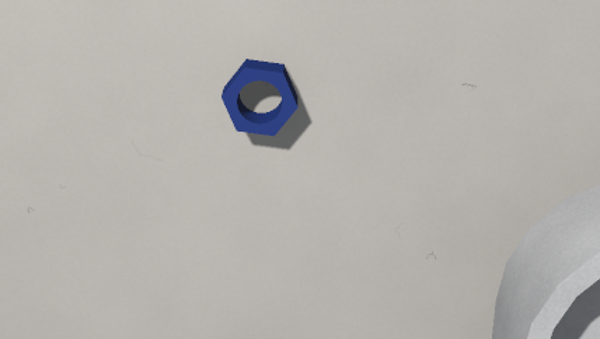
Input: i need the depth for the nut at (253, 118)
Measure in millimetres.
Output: Approximately 245 mm.
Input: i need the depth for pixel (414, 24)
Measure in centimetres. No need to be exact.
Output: The camera is 24 cm from pixel (414, 24).
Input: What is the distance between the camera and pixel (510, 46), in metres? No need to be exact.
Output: 0.24 m, roughly.
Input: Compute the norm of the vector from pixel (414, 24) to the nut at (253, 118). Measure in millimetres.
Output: Best guess: 45 mm.
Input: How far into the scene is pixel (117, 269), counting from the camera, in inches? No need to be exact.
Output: Depth: 10 in.
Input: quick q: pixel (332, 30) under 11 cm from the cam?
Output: nope
